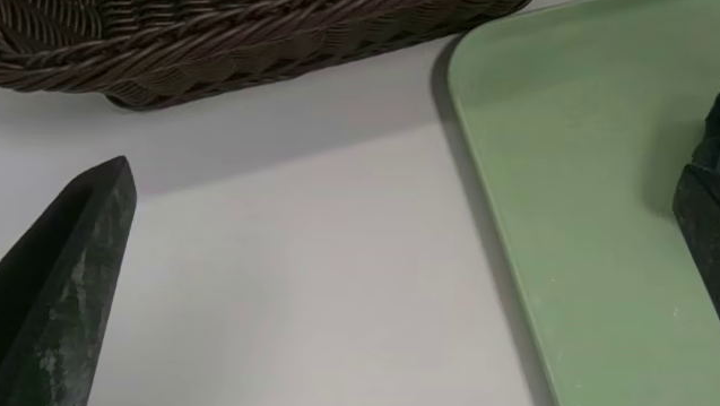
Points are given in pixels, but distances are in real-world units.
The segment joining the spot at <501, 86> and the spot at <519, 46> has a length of 2.6 cm.
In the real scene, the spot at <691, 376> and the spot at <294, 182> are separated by 20.4 cm, point to point.
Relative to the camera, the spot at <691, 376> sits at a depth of 32.2 cm.
